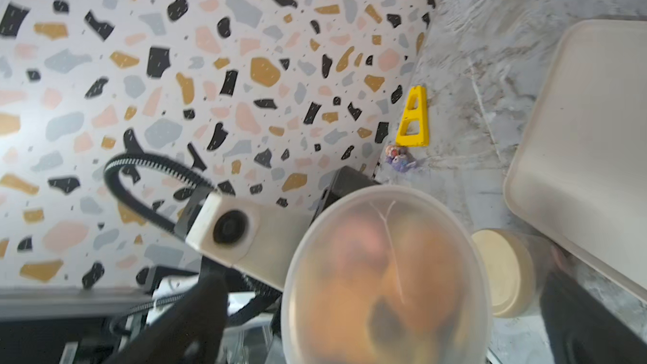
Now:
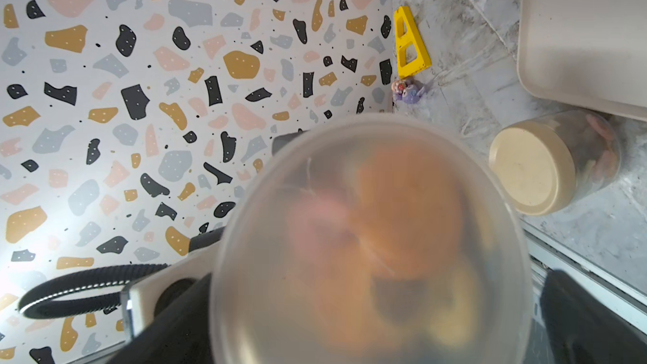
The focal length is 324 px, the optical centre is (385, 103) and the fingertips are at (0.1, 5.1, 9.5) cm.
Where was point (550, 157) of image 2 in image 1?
[517, 270]
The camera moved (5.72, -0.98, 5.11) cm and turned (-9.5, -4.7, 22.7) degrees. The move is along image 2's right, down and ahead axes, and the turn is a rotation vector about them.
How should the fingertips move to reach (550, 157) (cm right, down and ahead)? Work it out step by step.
In image 1: (517, 270)
Lens distortion: small, but non-square pixels can throw off triangulation
Depth ≈ 28.0 cm
Right of the camera ≈ 14.2 cm
Down from the camera ≈ 4.3 cm
Offset = (right, down, depth) - fingertips = (14.2, 4.3, 28.0) - (0.1, 5.1, 9.5) = (14.1, -0.8, 18.5) cm
Between the fingers? no
